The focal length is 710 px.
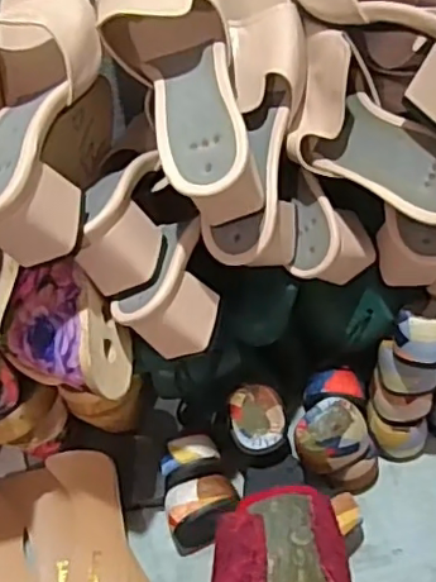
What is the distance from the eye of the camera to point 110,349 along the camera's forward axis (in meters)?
0.51

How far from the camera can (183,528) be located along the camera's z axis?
1.907 feet

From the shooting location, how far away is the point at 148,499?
62.9 centimetres

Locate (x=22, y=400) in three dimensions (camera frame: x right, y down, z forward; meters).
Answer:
(-0.154, 0.087, 0.572)

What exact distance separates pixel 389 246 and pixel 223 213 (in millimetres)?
133

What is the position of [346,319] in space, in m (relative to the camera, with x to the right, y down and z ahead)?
(0.110, 0.025, 0.599)

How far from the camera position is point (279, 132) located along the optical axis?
0.52 metres

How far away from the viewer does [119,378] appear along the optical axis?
50.6cm

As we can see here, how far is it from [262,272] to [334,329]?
0.310 feet

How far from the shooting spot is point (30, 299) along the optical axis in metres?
0.52

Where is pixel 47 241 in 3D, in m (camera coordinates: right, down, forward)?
(-0.102, -0.030, 0.439)

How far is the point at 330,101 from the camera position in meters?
0.52

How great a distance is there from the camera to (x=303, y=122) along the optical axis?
0.54 metres

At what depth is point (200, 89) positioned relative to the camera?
48.6 centimetres

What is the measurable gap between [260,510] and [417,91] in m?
0.29

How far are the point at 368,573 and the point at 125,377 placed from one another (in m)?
0.26
